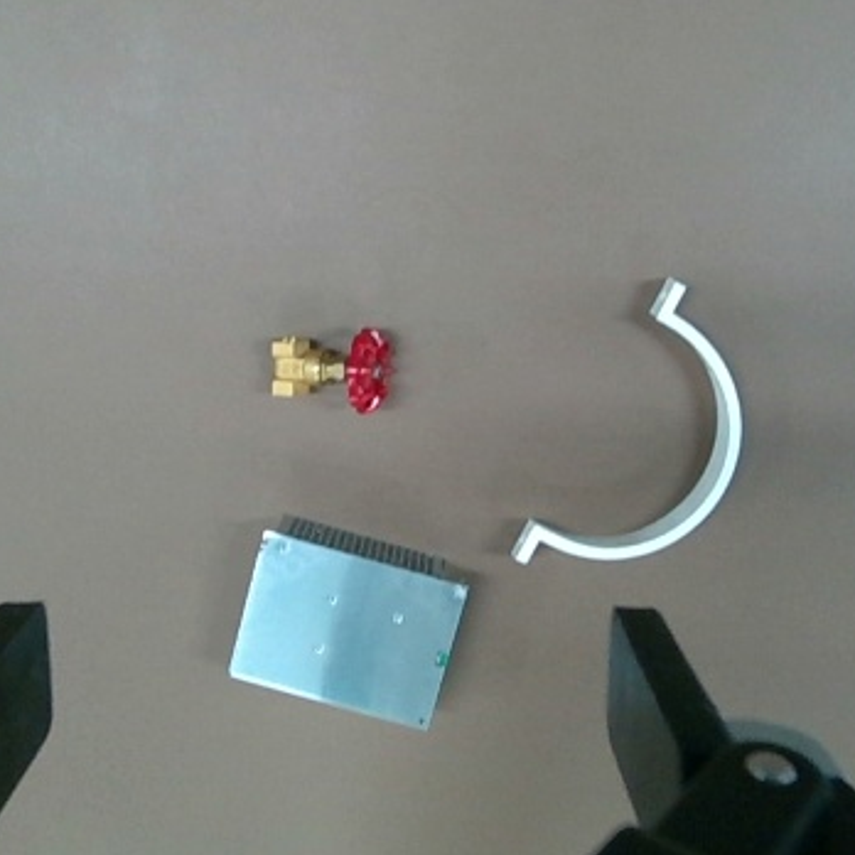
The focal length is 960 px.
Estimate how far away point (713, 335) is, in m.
0.59
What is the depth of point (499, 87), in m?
0.59
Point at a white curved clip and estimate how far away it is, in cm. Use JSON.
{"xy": [694, 509], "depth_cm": 58.2}
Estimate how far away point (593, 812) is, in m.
0.63
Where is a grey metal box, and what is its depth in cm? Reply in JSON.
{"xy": [350, 620], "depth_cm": 58.4}
